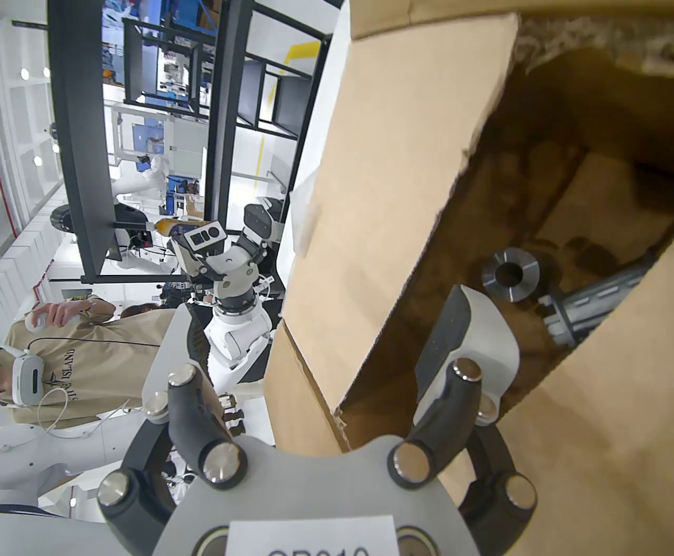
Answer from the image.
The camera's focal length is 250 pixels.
Who is nearer to the camera, pixel (296, 405) or pixel (375, 337)?
A. pixel (296, 405) B. pixel (375, 337)

B

How much is the distance from pixel (296, 405) to pixel (434, 434)?
A. 0.406 m B. 0.199 m

B

Which is nearer in depth, pixel (458, 379) or pixel (190, 340)?
A. pixel (190, 340) B. pixel (458, 379)

B

Identify the one closer to the camera: pixel (434, 434) or pixel (380, 167).
A. pixel (434, 434) B. pixel (380, 167)

A

Depth reading at pixel (449, 54)?
A. 0.050 m B. 0.093 m

B

